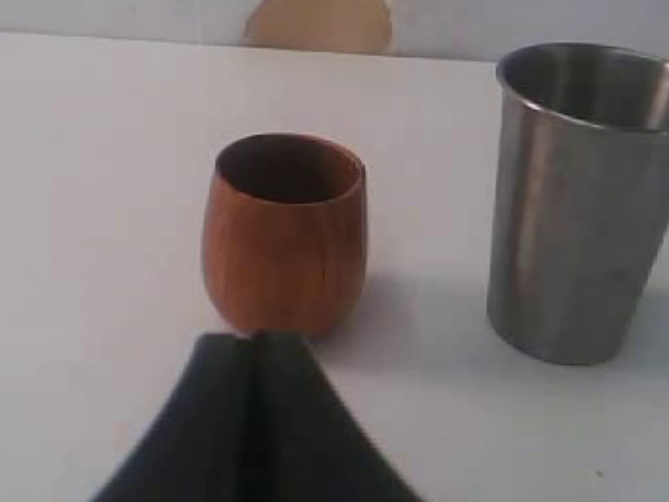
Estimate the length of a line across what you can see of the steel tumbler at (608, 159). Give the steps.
True span ≈ 13.4 cm
Opposite edges: (599, 364), (613, 47)
Span in the image = sqrt((613 - 599)^2 + (364 - 47)^2) = 317 px
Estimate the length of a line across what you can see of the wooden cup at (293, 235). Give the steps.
True span ≈ 6.9 cm
Opposite edges: (202, 235), (366, 235)
Span in the image = 366 - 202 = 164 px
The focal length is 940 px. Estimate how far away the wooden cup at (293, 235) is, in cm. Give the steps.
Depth = focal length * true span / span in the image = 940 * 6.9 / 164 = 39.5 cm
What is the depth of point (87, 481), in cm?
34.1
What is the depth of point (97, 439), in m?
0.36
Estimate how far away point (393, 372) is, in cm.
39.6
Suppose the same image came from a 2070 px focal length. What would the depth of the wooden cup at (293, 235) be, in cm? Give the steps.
Depth = focal length * true span / span in the image = 2070 * 6.9 / 164 = 87.1 cm
